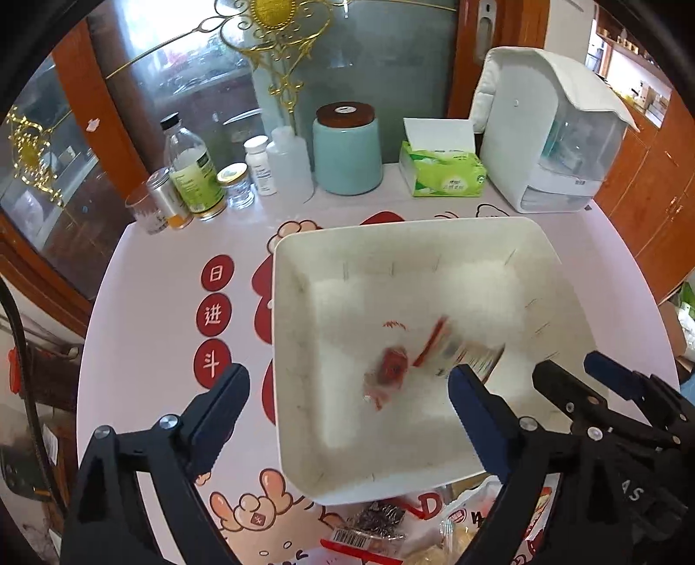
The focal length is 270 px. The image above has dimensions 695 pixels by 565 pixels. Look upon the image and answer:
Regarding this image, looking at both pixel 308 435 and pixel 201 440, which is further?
pixel 308 435

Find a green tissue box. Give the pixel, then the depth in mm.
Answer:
(443,174), 365 mm

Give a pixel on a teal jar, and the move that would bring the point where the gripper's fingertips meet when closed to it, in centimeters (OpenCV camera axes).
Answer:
(348,152), offset (0.4, -23.7, 21.4)

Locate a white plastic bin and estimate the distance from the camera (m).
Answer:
(408, 226), 0.266 m

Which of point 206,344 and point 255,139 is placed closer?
point 206,344

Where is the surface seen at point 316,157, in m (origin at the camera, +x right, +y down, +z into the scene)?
(-0.046, -0.213, 0.375)

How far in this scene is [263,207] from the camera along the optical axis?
0.415m

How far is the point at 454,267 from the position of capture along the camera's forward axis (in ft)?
1.078

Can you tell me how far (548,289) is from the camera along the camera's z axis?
254 millimetres

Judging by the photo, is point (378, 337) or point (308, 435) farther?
point (378, 337)

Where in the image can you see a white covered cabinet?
(552, 131)

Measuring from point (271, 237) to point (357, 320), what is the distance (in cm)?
18.4

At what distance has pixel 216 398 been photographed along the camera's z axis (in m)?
0.081

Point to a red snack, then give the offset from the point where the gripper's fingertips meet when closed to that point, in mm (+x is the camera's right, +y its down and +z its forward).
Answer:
(391, 370), offset (49, 45, 143)

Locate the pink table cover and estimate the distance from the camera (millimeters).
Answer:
(143, 304), 332 millimeters

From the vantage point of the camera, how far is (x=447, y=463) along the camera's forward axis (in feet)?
0.692

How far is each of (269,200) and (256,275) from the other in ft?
0.508

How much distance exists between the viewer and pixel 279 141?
324mm

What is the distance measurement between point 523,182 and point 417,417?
1.230 feet

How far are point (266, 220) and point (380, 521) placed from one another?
42.4cm

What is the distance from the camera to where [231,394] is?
0.296ft

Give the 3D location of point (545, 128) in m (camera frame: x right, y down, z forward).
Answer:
(0.275, -0.228, 0.236)

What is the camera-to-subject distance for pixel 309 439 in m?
0.226
